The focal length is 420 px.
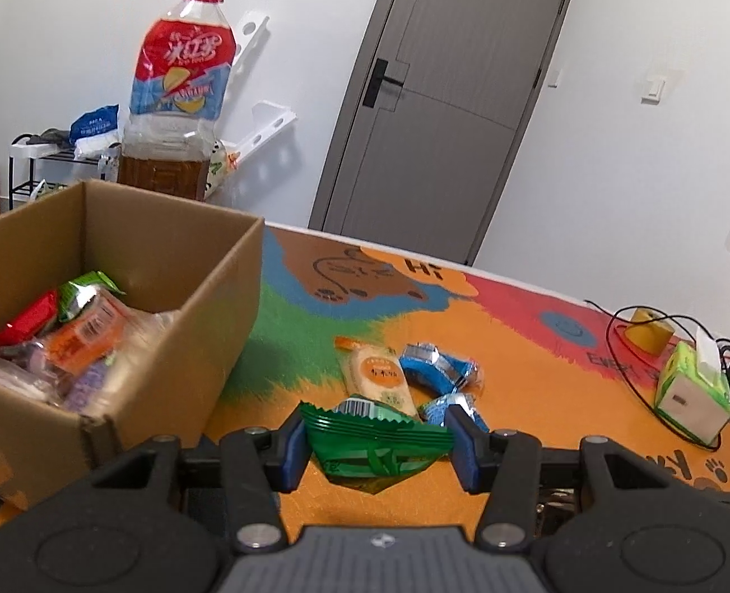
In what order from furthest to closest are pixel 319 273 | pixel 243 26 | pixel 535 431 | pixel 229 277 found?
pixel 243 26, pixel 319 273, pixel 535 431, pixel 229 277

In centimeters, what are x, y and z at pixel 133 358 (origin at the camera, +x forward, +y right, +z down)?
(17.9, -11.3, 2.9)

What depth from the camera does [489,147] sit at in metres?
1.876

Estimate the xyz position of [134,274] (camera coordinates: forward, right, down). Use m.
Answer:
(0.279, -0.173, -0.018)

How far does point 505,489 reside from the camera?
72 mm

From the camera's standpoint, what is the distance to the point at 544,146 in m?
1.641

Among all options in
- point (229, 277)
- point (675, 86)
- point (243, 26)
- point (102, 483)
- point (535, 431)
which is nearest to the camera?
point (102, 483)

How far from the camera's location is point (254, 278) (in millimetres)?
256

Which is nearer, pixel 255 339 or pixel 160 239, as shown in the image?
pixel 160 239

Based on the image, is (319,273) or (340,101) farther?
(340,101)

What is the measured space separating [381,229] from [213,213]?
5.911ft

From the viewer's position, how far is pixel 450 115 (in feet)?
5.866

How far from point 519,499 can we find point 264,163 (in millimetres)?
1933

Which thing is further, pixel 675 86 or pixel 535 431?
pixel 675 86

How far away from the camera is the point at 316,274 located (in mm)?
451

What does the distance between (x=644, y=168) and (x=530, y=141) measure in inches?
31.24

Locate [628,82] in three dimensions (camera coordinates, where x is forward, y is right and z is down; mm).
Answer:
(1116, 922, -774)

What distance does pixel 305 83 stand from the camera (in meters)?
1.668

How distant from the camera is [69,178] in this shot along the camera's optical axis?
165.7cm

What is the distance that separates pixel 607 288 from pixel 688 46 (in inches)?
34.28

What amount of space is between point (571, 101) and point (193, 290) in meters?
1.742

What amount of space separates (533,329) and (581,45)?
5.390ft

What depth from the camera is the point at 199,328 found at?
162 millimetres
